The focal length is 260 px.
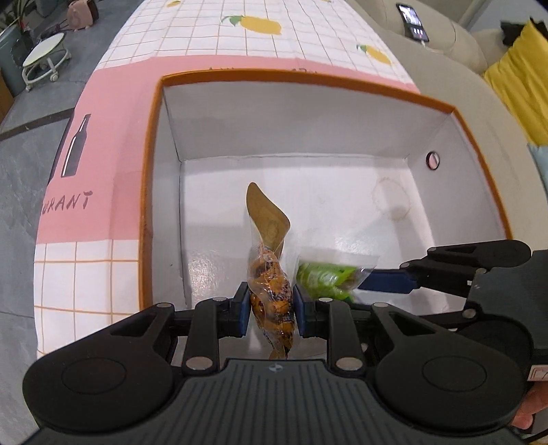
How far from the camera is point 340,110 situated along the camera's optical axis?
0.210 m

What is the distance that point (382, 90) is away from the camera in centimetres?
18.6

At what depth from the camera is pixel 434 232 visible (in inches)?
10.68

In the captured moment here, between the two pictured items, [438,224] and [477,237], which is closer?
[477,237]

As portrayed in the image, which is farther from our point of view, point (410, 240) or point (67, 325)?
point (410, 240)

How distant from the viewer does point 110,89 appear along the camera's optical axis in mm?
268

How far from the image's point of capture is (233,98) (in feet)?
0.590

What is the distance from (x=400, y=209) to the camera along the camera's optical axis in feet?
0.916

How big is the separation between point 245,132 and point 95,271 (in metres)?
0.194

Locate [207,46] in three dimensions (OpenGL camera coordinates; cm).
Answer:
(-10.9, 29.7, -32.7)

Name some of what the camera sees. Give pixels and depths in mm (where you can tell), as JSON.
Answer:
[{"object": "white stool", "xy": [45, 58]}, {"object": "beige sofa", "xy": [472, 85], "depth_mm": 500}, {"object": "phone", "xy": [413, 24]}, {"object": "yellow cushion", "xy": [520, 71]}]

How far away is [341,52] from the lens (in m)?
0.383

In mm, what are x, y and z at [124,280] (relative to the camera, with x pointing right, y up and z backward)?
(-136, -47, -200)

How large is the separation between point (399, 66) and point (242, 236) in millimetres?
491

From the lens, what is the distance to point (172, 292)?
0.158 metres

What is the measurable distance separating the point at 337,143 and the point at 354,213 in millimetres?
78

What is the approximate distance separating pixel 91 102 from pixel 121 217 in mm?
202
